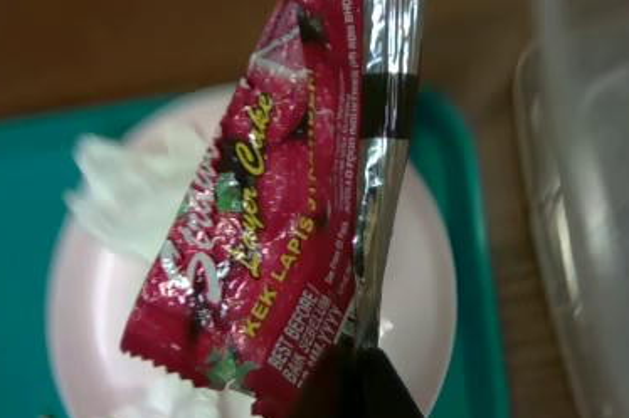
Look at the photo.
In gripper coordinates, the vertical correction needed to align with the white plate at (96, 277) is 0.08 meters down.
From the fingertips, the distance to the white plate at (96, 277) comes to 0.21 meters.
